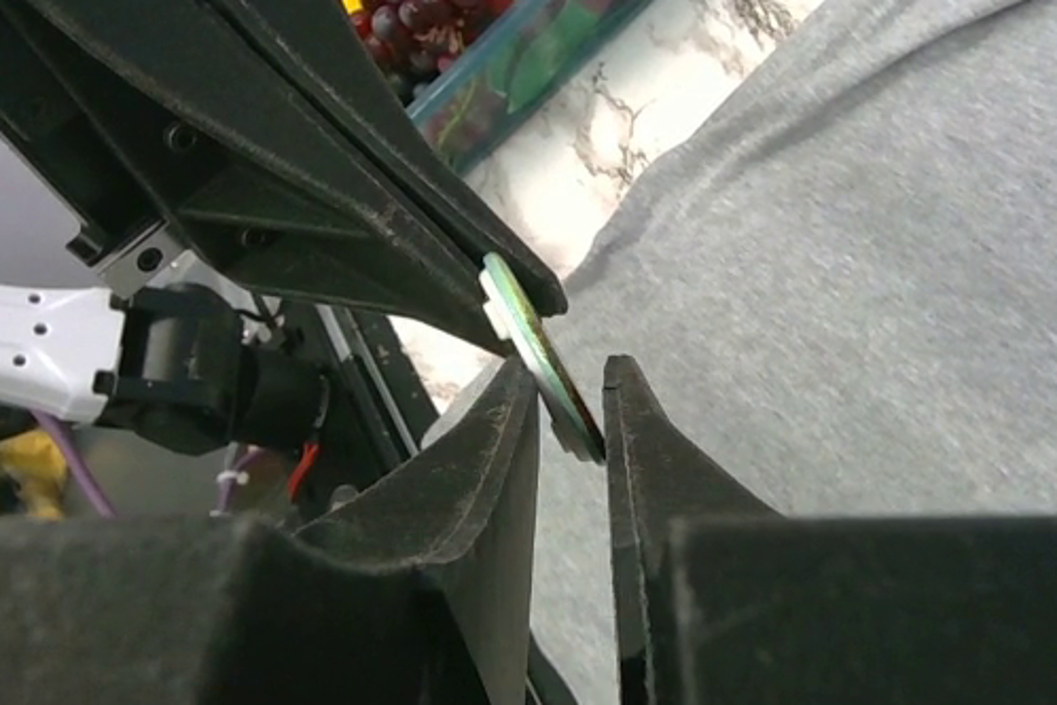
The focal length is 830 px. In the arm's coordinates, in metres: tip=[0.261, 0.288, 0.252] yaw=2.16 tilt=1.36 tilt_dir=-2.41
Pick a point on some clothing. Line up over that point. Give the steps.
Clothing: pixel (983, 178)
Going straight down, the gripper lands at: (920, 529)
Offset right in the picture ≈ 0.052 m
Offset up in the picture ≈ 0.142 m
Picture right, in the arm's axes = (cos(yaw), sin(yaw)) = (cos(2.16), sin(2.16)) = (-0.556, 0.831)
Picture up, in the arm's axes = (-sin(yaw), cos(yaw)) = (-0.831, -0.556)
Move = offset right * picture right + offset up * picture up = 0.052 * (-0.556, 0.831) + 0.142 * (-0.831, -0.556) = (-0.147, -0.036) m
Target = tip + move = (0.261, 0.288) + (-0.147, -0.036) = (0.114, 0.252) m
Distance to move = sqrt((-0.147)^2 + (-0.036)^2) = 0.151 m
Lined up before moving (within 0.02 m)? 0.151 >= 0.02, so no
